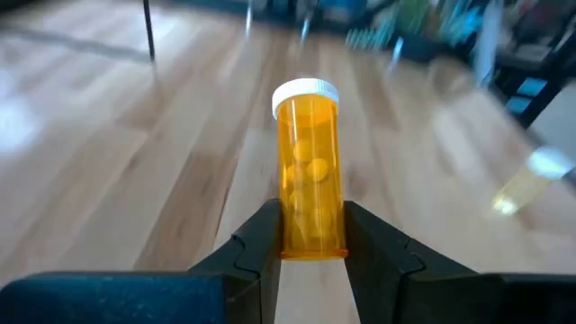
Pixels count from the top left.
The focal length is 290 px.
Does a 1.1 cm opening suffice to grasp the orange medicine bottle at 309,171 across its width? Yes or no? Answer: No.
What's your best estimate of how long the orange medicine bottle at 309,171 is? (Unit: centimetres) A rough figure will do. Leave out the unit. Answer: 7
